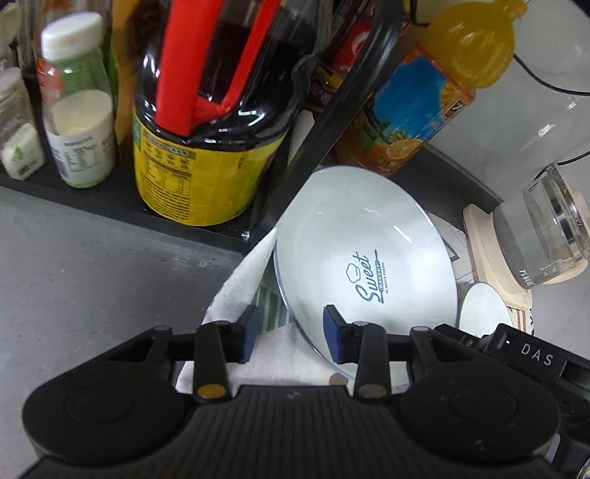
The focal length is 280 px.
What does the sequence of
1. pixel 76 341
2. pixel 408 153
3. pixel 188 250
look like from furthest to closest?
pixel 408 153
pixel 188 250
pixel 76 341

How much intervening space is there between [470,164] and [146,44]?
0.462m

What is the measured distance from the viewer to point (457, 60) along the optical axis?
0.161m

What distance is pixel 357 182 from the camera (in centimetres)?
25.6

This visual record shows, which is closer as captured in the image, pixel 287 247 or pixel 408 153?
pixel 287 247

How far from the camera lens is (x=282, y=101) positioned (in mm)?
122

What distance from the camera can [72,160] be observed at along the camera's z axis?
142mm

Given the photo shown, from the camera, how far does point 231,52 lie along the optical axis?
9.6 centimetres

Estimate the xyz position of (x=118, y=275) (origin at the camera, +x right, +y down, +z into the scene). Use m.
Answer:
(-0.126, 0.021, 0.171)

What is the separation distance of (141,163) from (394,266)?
0.813ft

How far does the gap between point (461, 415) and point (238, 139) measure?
138mm

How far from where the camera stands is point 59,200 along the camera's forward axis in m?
0.163

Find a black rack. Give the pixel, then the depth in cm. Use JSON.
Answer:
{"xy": [325, 122], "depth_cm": 10.3}

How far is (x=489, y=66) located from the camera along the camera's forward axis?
0.154 m

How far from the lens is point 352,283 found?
243mm

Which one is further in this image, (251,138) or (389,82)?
(389,82)

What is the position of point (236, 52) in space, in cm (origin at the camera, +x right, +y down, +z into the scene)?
(-2.5, -8.5, 9.7)

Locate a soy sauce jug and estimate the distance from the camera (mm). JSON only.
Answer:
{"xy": [210, 147], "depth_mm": 123}

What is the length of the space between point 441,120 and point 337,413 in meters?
0.262
